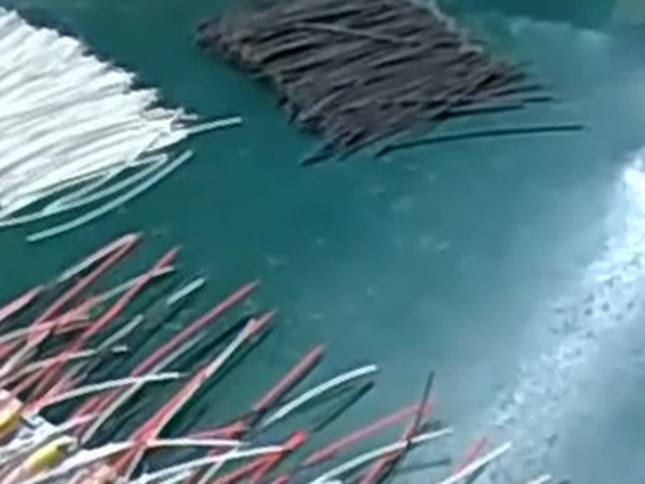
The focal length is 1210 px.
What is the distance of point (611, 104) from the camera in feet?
1.71

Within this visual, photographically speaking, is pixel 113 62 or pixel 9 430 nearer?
pixel 9 430

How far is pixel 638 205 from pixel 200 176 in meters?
0.17

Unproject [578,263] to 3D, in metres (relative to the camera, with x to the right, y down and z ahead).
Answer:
(0.090, 0.008, 0.439)

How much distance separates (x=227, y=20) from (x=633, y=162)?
0.20 meters

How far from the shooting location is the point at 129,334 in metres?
0.42

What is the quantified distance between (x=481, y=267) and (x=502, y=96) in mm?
108

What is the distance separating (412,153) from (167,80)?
11.9 cm

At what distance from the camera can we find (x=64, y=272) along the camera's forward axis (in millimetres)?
441

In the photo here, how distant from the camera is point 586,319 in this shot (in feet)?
1.38

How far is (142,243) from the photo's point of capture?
1.482 ft

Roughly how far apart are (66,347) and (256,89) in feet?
0.56

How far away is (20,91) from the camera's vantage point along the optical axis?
53.3 centimetres

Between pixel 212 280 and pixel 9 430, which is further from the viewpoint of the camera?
pixel 212 280

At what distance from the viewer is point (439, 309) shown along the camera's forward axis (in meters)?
0.43

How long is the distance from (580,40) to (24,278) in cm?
26.7

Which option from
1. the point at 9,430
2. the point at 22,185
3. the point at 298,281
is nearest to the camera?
the point at 9,430

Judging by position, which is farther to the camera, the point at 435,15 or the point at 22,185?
the point at 435,15

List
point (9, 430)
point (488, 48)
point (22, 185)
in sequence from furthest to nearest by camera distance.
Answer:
1. point (488, 48)
2. point (22, 185)
3. point (9, 430)

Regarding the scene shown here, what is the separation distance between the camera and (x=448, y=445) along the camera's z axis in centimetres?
37.9

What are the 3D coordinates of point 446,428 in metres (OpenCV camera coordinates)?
(0.038, 0.058, 0.379)

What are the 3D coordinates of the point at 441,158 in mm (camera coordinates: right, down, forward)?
(47, -33, 497)

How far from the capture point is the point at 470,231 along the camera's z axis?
0.46 metres
